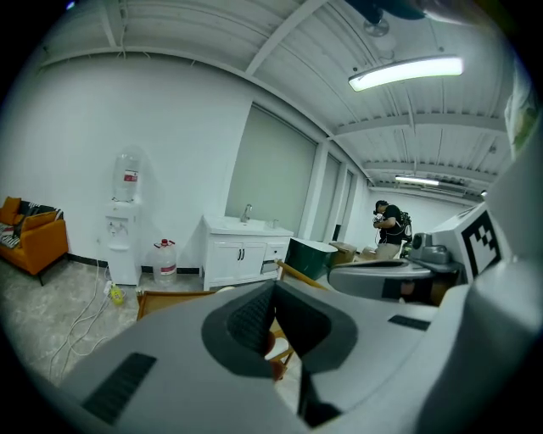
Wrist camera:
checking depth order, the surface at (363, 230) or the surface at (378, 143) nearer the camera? The surface at (378, 143).
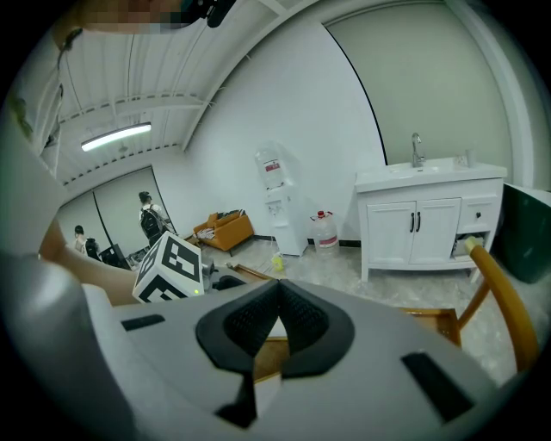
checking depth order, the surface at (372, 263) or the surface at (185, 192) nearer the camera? The surface at (372, 263).
